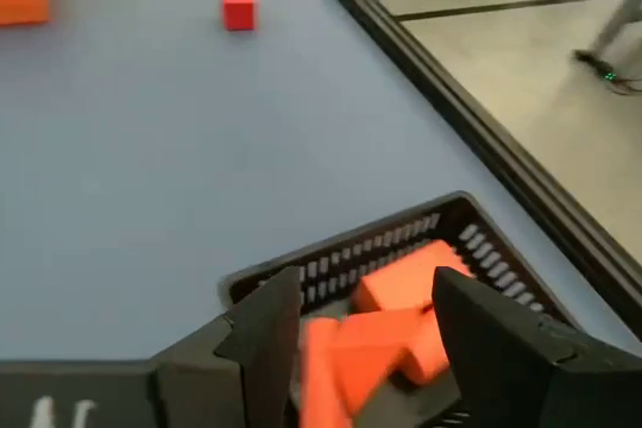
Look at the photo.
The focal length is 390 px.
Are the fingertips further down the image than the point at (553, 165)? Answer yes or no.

yes

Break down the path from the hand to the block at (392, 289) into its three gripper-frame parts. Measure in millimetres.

right: 24, down: 57 and forward: 87

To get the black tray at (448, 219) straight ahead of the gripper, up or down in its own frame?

down

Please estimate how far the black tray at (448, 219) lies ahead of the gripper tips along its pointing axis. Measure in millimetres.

126

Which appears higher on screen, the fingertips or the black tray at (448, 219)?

the black tray at (448, 219)

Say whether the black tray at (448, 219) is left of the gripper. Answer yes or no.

no

